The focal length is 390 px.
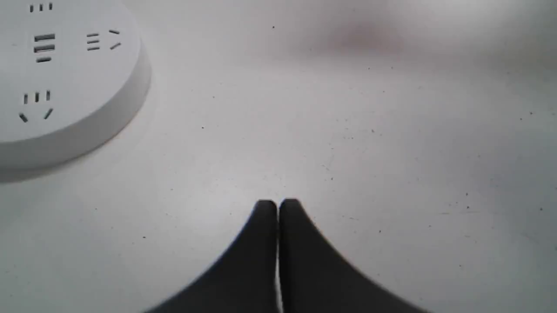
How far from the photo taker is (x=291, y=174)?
0.251 m

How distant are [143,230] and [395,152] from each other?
167 millimetres

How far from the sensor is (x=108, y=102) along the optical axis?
9.68 inches

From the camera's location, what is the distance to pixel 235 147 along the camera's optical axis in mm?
261

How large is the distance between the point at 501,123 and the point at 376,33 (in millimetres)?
116

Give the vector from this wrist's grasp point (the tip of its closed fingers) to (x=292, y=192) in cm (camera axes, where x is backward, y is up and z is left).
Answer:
(-12.3, -0.8, -1.0)

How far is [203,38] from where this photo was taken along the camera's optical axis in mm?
317

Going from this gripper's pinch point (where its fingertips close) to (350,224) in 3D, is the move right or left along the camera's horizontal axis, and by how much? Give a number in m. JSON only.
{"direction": "right", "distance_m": 0.045}

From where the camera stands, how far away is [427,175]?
0.838 feet

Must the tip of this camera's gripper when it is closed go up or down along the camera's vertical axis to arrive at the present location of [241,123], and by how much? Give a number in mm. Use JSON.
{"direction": "up", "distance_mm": 37}

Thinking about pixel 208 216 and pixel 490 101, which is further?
pixel 490 101

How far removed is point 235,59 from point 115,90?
9.5 cm

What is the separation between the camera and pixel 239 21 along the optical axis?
328mm

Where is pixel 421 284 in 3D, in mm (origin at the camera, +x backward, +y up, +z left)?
(-221, -85, -83)

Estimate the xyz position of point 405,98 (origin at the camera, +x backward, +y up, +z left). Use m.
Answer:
(-0.287, 0.026, -0.096)

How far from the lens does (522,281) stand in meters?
0.225

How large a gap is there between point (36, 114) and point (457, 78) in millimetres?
289

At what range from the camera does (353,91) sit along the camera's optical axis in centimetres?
28.9

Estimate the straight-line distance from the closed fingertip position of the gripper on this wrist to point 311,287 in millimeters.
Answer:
53

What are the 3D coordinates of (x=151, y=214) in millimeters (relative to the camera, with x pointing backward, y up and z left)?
(-239, -49, 74)

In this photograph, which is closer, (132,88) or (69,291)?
(69,291)

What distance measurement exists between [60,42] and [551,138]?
1.132ft

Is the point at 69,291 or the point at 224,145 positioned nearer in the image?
the point at 69,291

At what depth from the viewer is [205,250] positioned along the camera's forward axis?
0.227 metres

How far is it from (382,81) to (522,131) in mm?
102
